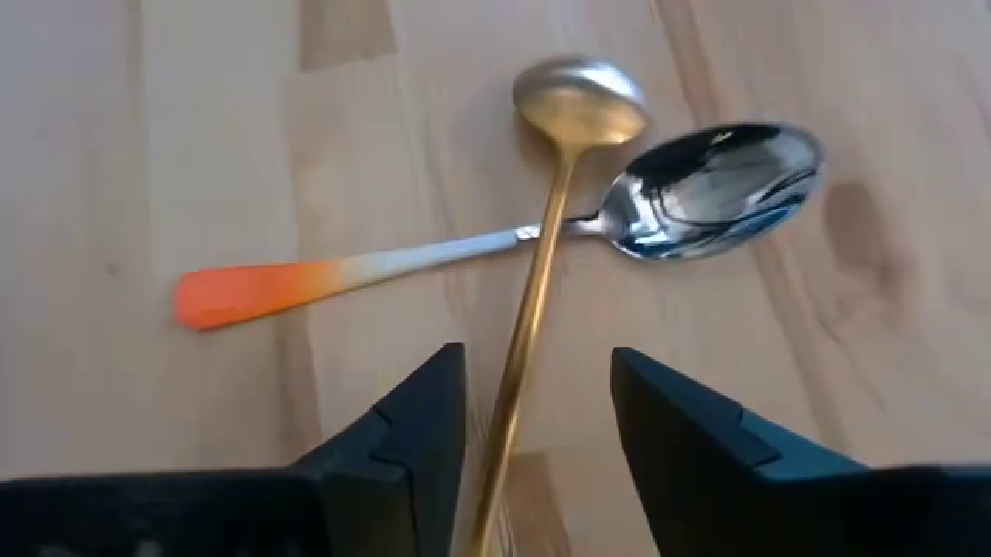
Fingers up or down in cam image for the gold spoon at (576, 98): Up.
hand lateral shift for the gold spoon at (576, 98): Right: 10 mm.
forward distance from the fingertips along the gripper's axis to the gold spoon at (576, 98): 56 mm.
